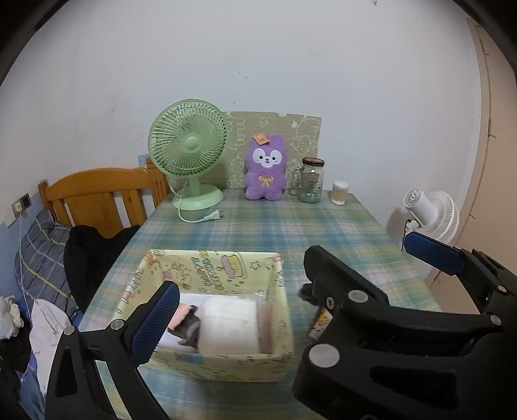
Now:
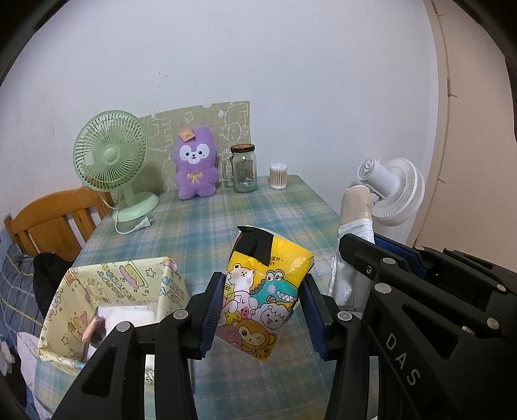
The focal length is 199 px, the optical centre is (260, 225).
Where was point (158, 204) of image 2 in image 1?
[223, 199]
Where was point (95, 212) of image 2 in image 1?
[148, 195]
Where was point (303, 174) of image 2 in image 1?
[357, 194]
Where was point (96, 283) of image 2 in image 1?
[183, 268]
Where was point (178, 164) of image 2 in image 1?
[250, 165]
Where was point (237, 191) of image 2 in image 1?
[302, 201]
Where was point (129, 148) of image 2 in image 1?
[211, 140]
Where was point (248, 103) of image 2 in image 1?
[320, 120]
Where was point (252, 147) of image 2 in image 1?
[322, 163]
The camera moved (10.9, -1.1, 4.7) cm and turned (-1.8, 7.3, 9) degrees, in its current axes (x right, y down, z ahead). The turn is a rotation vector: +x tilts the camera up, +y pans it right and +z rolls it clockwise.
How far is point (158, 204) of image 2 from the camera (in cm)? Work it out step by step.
Match in image 1: (223, 199)
Lens distortion: too large to triangulate
Depth by eye ≈ 57.0 cm
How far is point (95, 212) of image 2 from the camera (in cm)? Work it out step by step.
Match in image 1: (148, 195)
Lens distortion: too large to triangulate
Depth by eye ≈ 59.5 cm
